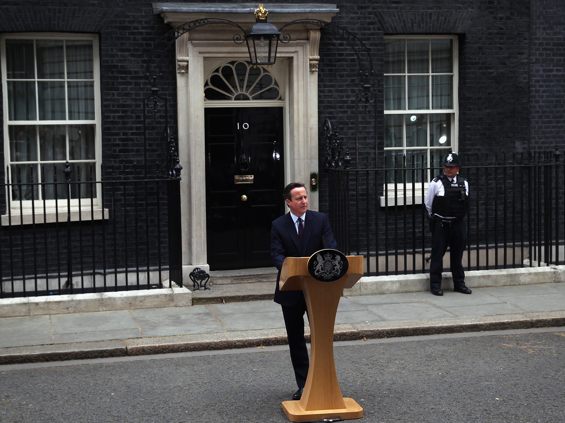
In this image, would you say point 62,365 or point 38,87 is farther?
point 38,87

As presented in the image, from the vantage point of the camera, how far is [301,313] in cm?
544

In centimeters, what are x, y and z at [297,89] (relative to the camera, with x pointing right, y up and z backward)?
(21, 171, -1000)

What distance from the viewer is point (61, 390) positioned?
5822 mm

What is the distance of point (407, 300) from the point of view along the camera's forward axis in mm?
8874

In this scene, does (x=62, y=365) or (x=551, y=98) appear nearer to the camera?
(x=62, y=365)

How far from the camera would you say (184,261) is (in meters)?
9.85

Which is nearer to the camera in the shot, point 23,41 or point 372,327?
point 372,327

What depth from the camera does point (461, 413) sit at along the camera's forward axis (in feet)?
16.9

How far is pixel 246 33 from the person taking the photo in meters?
8.88

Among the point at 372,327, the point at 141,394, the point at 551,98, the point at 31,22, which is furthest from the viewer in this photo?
the point at 551,98

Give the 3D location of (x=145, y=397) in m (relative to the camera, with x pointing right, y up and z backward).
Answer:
(-1.08, -1.46, -5.60)

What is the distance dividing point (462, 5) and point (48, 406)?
8239 mm

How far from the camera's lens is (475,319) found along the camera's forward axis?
7848 millimetres

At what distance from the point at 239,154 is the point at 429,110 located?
9.98ft

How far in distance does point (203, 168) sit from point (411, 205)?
3.12 meters

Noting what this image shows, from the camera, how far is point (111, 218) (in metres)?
9.67

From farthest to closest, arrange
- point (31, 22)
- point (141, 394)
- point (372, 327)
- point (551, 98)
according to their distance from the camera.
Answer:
point (551, 98) > point (31, 22) > point (372, 327) > point (141, 394)

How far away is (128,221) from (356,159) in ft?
10.5

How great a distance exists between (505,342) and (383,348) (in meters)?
1.26

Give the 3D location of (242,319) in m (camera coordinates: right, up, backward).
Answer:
(-0.45, -1.21, -8.00)

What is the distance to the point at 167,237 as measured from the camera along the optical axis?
9.96 m

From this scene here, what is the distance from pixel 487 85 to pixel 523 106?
650 millimetres
